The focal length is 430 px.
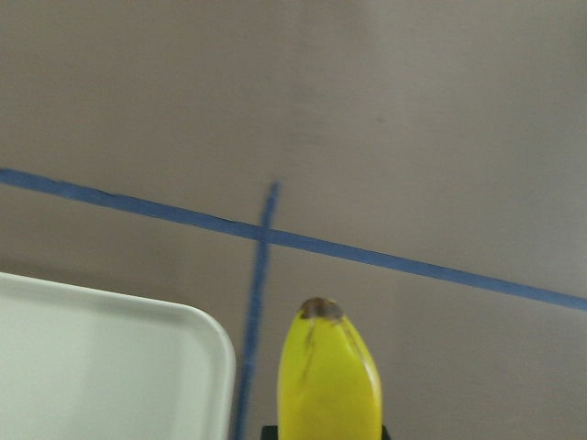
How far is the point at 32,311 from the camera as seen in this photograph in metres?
0.247

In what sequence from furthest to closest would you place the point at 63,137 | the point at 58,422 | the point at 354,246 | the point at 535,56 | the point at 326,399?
the point at 535,56 → the point at 354,246 → the point at 63,137 → the point at 58,422 → the point at 326,399

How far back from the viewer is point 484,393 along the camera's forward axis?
12.40 inches

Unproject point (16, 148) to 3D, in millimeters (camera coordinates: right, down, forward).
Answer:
(-172, -46, 264)

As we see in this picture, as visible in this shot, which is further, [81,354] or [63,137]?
[63,137]

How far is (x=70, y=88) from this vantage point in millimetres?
279

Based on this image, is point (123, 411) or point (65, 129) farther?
point (65, 129)

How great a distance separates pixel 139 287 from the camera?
0.267 m

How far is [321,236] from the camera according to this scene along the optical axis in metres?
0.306

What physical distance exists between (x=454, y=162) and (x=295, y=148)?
0.134m

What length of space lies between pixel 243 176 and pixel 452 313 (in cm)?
18.6

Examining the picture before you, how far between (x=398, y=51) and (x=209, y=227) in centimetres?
21.6

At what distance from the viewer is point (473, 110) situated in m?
0.364

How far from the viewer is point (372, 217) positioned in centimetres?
31.9

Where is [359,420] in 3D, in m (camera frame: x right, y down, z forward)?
(0.019, 0.057, 0.123)

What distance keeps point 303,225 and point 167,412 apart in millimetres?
147

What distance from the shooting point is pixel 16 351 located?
9.48 inches

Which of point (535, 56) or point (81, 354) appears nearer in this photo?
point (81, 354)

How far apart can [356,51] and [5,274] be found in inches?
11.46

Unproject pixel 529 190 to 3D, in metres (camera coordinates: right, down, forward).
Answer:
(0.201, -0.028, 0.364)

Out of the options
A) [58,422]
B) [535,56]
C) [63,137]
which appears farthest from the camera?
[535,56]

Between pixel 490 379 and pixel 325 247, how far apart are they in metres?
0.160

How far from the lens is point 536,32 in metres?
0.404
